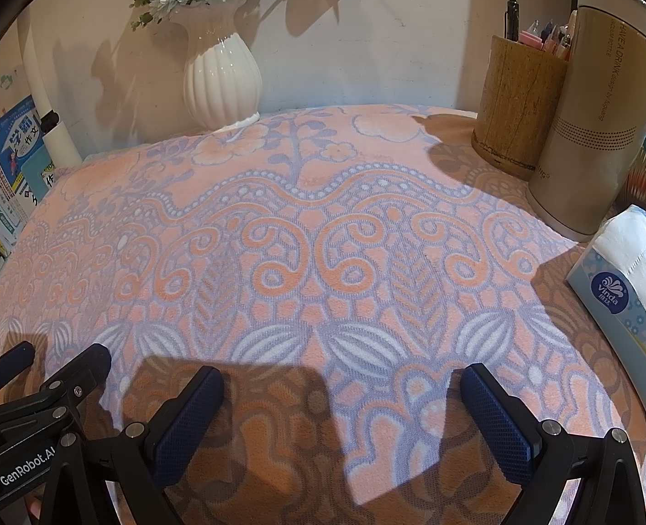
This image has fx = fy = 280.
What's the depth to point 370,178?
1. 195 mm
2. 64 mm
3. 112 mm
1. 195 mm
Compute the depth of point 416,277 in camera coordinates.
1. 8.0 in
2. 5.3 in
2. 5.3 in
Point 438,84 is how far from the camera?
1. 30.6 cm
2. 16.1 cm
1. 30.6 cm
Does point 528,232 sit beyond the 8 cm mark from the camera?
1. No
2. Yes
2. Yes
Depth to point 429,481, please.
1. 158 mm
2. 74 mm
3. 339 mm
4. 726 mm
2. 74 mm
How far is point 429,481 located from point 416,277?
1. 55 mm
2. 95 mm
2. 95 mm
